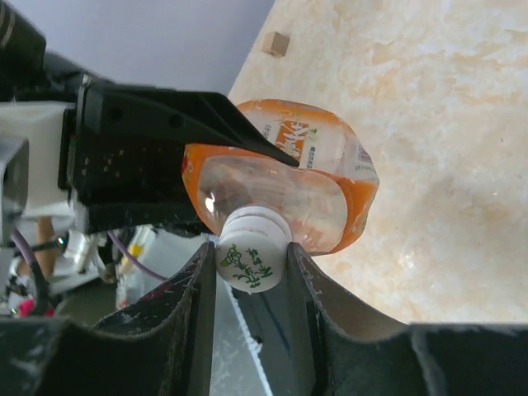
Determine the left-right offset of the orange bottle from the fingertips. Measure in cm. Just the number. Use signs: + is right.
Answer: +1.4
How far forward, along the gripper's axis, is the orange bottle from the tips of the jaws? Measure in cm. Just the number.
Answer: 3.3
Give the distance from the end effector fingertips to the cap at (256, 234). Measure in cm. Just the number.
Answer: 1.7
